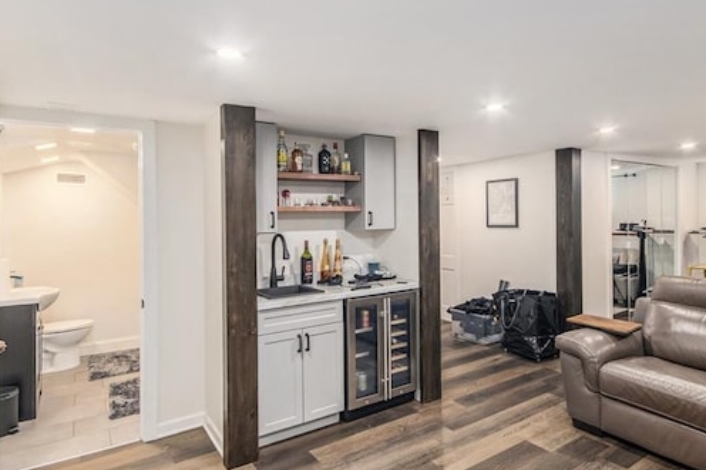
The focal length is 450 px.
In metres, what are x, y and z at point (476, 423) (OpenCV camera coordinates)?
(0.91, 1.39, 3.27)

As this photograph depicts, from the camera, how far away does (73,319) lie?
5.14 meters

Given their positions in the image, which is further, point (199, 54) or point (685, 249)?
point (685, 249)

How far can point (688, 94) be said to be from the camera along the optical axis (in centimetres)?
258

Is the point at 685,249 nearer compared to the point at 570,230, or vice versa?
the point at 570,230

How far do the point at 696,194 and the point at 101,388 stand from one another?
25.4 ft

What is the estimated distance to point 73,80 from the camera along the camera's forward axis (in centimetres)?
236

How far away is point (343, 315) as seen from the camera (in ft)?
11.0

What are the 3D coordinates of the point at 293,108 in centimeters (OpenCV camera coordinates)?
(-38, -82, 294)

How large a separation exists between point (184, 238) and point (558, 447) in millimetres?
2975

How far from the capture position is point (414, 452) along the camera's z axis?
291 centimetres

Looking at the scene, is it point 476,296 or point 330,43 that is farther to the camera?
point 476,296

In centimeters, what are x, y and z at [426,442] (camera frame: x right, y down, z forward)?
(50, 140, 303)

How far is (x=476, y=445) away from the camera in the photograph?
297 centimetres

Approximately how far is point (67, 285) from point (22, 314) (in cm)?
167

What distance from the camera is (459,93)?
258 cm

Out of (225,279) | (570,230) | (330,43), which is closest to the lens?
(330,43)

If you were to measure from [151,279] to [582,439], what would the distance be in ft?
10.4

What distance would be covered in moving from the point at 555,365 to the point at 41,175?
19.0ft

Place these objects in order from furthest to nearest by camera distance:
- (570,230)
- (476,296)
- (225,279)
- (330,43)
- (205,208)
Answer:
(476,296) > (570,230) > (205,208) > (225,279) > (330,43)

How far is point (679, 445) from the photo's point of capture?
2.50m

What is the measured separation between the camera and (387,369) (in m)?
3.54

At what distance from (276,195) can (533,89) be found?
189cm
